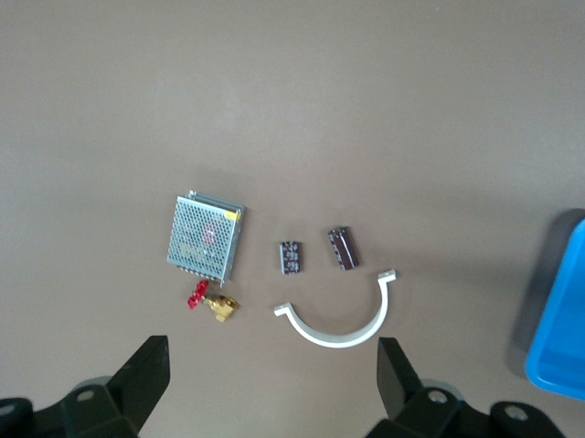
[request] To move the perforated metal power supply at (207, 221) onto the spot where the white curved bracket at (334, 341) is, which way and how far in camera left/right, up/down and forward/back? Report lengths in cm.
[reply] right by 19.6 cm, down by 19.2 cm and forward by 1.9 cm
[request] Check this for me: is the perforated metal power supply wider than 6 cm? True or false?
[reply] true
